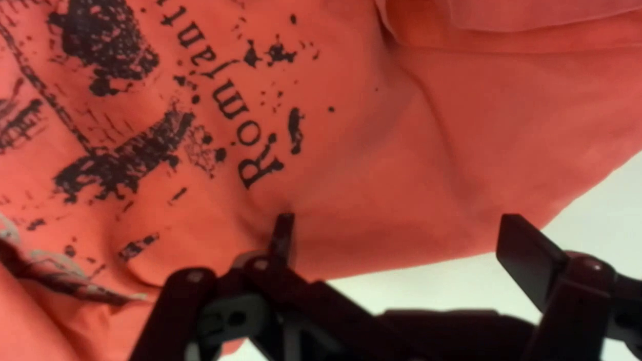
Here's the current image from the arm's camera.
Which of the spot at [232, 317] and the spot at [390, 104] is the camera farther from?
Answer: The spot at [390, 104].
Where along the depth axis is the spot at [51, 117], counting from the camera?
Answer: ~148 millimetres.
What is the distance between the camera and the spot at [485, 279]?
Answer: ~204 millimetres.
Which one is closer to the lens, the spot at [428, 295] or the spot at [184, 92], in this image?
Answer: The spot at [184, 92].
